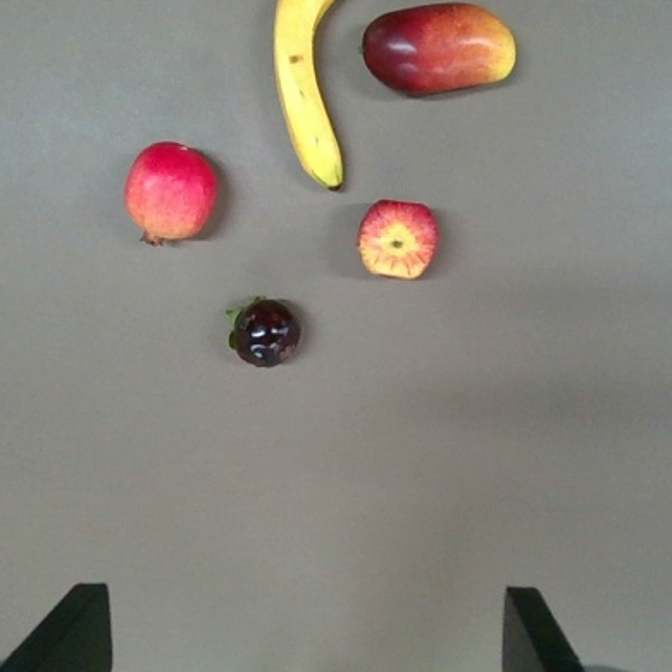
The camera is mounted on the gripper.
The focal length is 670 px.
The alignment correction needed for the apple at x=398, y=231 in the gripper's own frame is 51 mm right and 140 mm up.
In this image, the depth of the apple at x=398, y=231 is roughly 542 mm.
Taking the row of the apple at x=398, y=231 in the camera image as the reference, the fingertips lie below it.
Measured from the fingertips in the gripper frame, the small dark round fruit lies 64 mm left, 53 mm up and 426 mm forward.
